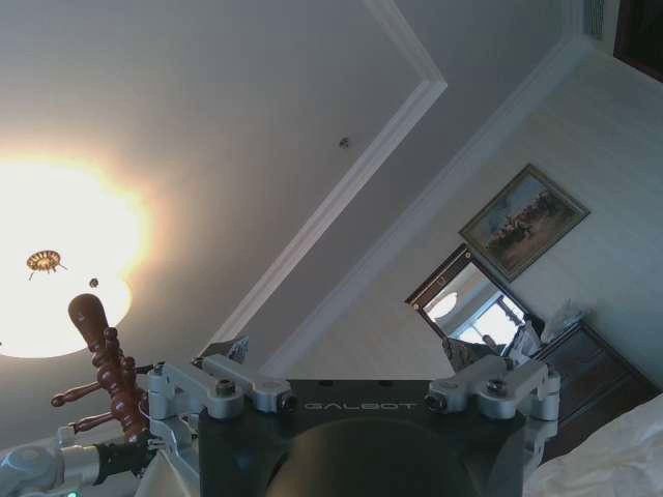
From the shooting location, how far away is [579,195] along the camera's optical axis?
10.240 feet

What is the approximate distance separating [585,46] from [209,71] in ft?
9.837

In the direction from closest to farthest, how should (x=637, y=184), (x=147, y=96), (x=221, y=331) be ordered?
(x=147, y=96), (x=637, y=184), (x=221, y=331)

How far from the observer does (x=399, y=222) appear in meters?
3.815

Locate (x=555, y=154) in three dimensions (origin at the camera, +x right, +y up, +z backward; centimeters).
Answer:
(183.5, 77.8, -323.5)

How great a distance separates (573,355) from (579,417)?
0.394 meters

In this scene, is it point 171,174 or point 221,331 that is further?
point 221,331

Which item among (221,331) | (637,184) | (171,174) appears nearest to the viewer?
(171,174)

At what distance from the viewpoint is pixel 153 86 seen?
1.699 meters

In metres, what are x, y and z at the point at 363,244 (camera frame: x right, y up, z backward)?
(0.332, 0.061, -3.777)

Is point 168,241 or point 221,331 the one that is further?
point 221,331

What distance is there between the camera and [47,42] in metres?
1.380

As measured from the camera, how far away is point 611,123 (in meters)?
3.049

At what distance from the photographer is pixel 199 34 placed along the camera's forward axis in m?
1.660

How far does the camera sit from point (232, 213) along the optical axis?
2.589m

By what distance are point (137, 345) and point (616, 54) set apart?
4.162m

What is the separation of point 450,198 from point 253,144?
6.773ft

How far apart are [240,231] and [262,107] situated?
93.1 centimetres

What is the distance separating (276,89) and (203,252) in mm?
1178

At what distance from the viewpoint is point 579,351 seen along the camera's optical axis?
8.639 feet

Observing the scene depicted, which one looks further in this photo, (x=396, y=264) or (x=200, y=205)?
(x=396, y=264)

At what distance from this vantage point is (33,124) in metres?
1.535

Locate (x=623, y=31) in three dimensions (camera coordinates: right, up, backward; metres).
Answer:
(1.984, 1.478, -2.701)
